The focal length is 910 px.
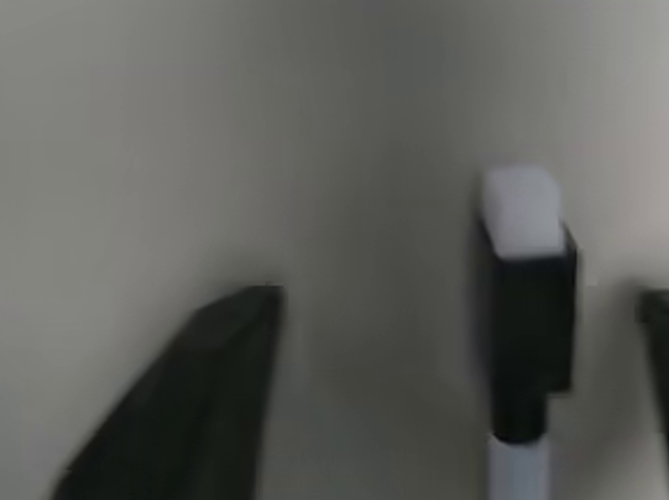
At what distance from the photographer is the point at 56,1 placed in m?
0.102

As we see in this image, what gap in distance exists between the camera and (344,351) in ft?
0.423

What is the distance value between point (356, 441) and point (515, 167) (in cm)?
4.9

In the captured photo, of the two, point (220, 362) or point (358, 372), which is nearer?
point (220, 362)

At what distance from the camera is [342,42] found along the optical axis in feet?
0.349

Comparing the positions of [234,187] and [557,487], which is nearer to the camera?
[234,187]

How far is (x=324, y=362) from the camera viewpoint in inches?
5.11

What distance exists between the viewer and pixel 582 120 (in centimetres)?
11.2

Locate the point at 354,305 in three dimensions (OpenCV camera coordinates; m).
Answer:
(0.003, 0.007, 0.125)

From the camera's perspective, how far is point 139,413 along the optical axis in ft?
0.307

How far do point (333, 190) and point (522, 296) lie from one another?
0.090ft

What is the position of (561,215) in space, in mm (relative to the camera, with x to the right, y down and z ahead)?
(30, -5, 120)

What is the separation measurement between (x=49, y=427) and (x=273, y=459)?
0.033m

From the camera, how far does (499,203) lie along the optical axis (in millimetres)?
116

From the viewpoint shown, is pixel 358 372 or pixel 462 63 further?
pixel 358 372

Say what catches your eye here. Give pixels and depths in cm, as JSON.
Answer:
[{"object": "white marker", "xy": [520, 307], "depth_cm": 11.5}]

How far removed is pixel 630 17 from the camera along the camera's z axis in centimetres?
10.6

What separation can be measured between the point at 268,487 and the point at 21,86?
0.233 feet
